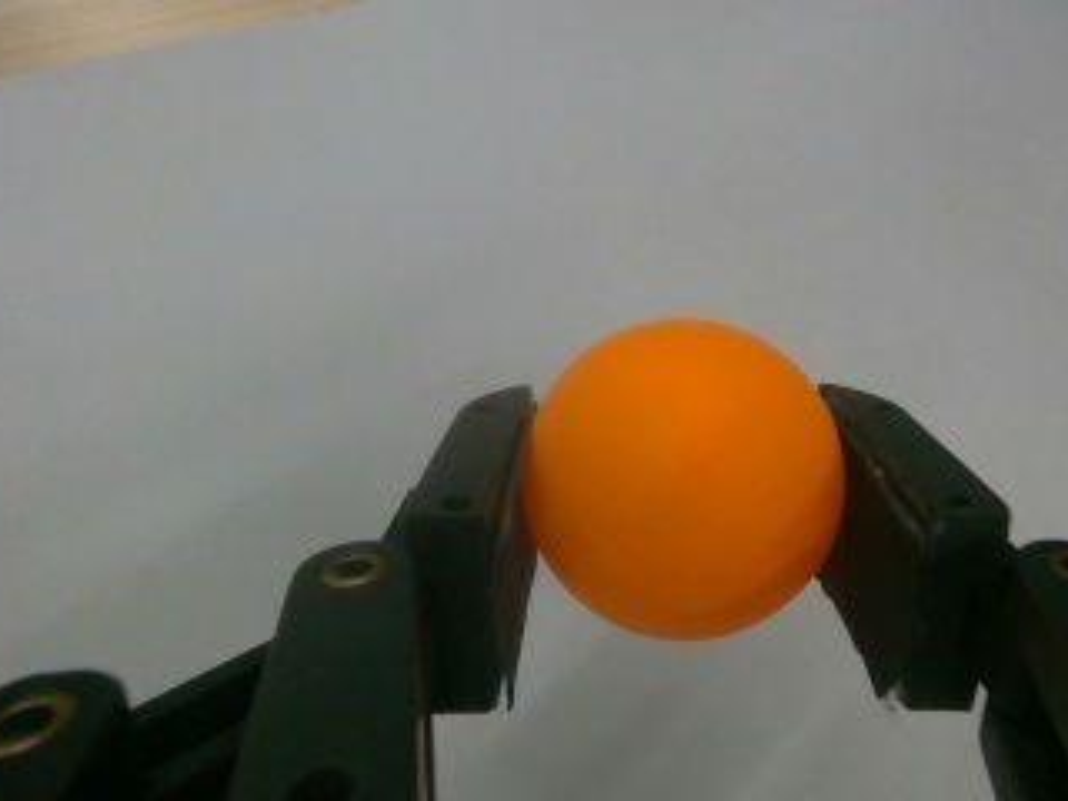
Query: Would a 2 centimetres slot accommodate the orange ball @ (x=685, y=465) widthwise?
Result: no
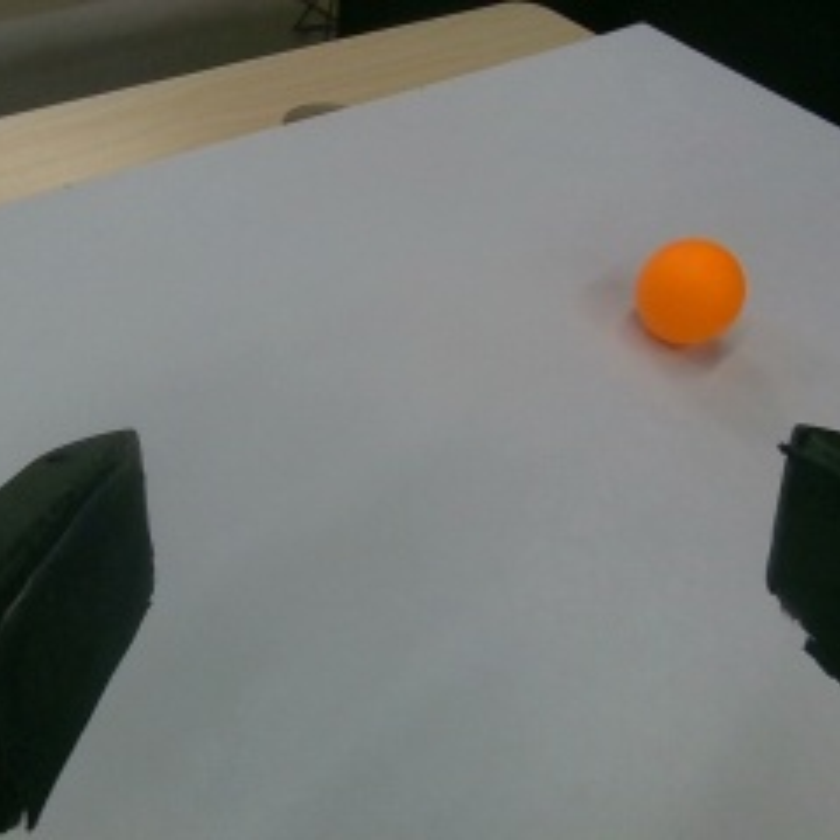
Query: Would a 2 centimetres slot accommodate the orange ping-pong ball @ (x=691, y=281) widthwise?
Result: no
